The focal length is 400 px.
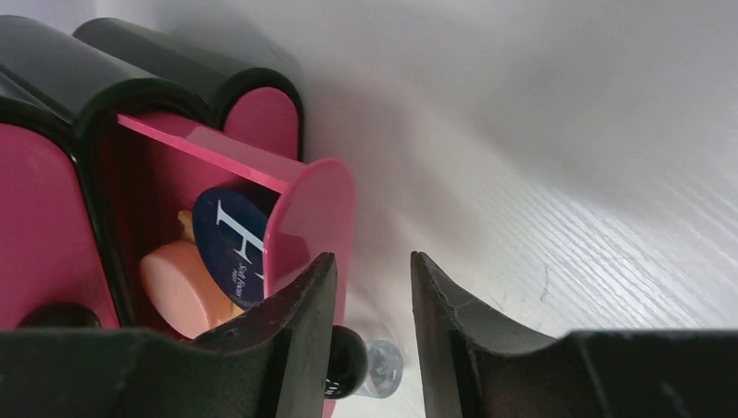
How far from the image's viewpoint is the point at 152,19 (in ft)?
1.13

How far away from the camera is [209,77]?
0.21 meters

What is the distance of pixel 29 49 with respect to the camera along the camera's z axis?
20.4 cm

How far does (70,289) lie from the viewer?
0.18 metres

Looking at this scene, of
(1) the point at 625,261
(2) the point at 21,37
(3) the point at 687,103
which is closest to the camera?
(3) the point at 687,103

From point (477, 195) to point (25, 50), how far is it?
0.24 meters

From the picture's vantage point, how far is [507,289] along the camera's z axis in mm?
196

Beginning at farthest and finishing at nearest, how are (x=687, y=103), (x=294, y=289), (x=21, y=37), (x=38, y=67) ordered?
(x=21, y=37)
(x=38, y=67)
(x=687, y=103)
(x=294, y=289)

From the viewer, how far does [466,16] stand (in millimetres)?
169

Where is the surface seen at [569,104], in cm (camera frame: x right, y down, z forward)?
(7.7, -4.0, 15.3)

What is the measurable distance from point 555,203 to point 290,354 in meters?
0.14

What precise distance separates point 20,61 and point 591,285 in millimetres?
284

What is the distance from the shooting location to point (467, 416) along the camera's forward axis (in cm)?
6.1

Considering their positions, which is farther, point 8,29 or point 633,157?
point 8,29

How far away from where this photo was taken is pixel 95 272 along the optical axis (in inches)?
7.21

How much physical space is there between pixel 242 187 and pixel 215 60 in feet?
0.35

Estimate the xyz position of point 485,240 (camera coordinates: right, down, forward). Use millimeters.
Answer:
(57, 16, 196)

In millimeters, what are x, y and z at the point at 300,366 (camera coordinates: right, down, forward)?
(-14, 32, 81)

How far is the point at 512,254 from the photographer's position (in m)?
0.19

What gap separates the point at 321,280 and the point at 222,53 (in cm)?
24.3

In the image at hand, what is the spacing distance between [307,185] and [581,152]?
0.11 metres
